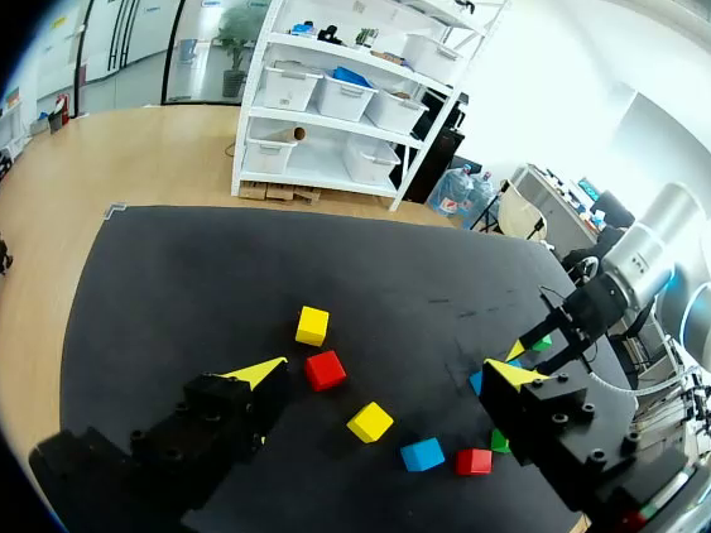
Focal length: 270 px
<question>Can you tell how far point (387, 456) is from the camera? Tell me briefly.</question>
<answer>The depth is 22.6 cm.</answer>
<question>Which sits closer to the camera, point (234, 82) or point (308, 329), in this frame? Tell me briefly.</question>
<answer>Point (308, 329) is closer to the camera.</answer>
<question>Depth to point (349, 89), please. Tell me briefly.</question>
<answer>Looks like 116.8 cm.</answer>
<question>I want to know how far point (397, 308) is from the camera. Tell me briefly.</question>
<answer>36.7 cm or so.</answer>
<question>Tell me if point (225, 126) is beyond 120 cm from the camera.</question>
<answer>Yes.</answer>
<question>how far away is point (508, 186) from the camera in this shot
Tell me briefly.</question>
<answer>About 157.4 cm from the camera.</answer>
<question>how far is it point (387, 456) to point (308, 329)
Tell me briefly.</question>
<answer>About 16.1 cm, straight-line.</answer>
